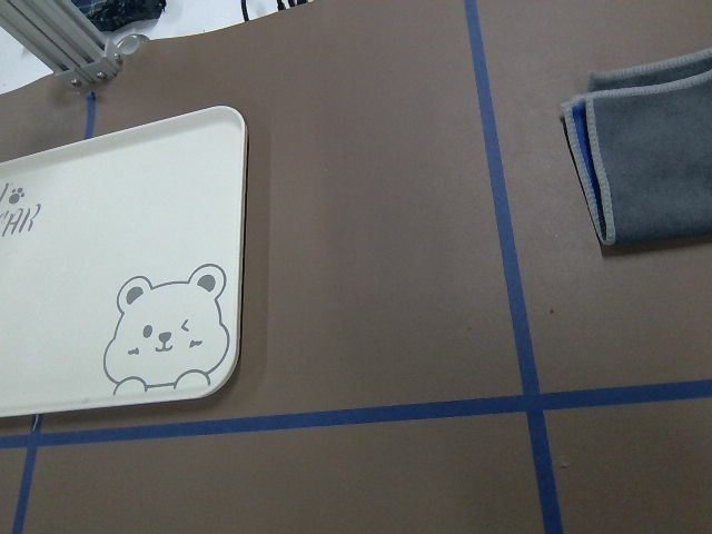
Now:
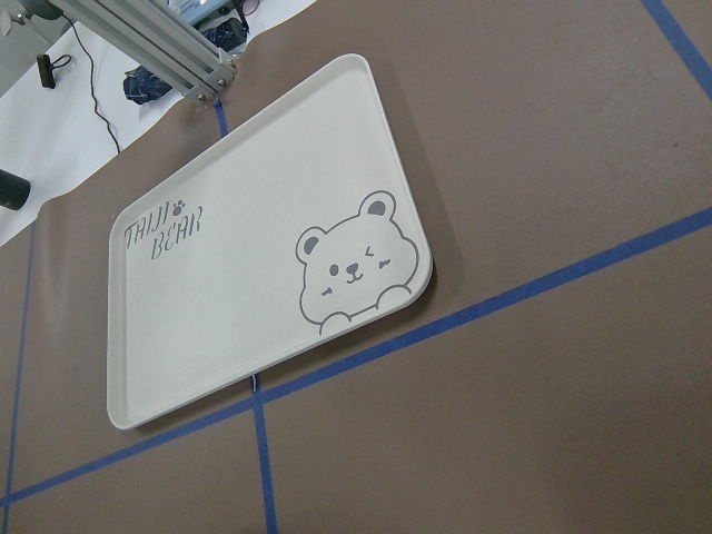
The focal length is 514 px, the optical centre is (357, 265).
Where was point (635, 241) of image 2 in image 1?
[408, 407]
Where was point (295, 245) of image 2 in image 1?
[119, 288]
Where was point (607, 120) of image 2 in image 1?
[426, 280]
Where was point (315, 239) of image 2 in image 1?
[140, 291]
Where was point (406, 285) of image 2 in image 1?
[208, 374]
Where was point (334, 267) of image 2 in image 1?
[148, 328]
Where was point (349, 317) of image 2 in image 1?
[146, 387]
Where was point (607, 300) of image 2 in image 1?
[369, 454]
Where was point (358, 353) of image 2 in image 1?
[144, 426]
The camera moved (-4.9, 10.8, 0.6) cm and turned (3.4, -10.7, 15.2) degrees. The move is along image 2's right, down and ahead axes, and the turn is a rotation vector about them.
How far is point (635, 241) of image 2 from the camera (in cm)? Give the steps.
In image 1: (408, 407)
Lens distortion: small
Corrected for the turn = (408, 407) rotated by (-3.4, 10.7, -15.2) degrees = (551, 414)
Disparity in y = 414 - 241 = 173 px
Pixels from centre = 414 - 265 = 149 px
Depth = (focal length * move down - pixels from centre * move ahead) / disparity = (514 * 10.8 - 149 * 0.6) / 173 = (5551.2 - 89.4) / 173 = 5461.8 / 173 = 31.6 cm
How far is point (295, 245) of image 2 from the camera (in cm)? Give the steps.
In image 1: (119, 288)
Lens distortion: small
Corrected for the turn = (119, 288) rotated by (-3.4, 10.7, -15.2) degrees = (242, 362)
Disparity in y = 362 - 245 = 117 px
Pixels from centre = 362 - 265 = 97 px
Depth = (focal length * move down - pixels from centre * move ahead) / disparity = (514 * 10.8 - 97 * 0.6) / 117 = (5551.2 - 58.2) / 117 = 5493 / 117 = 46.9 cm
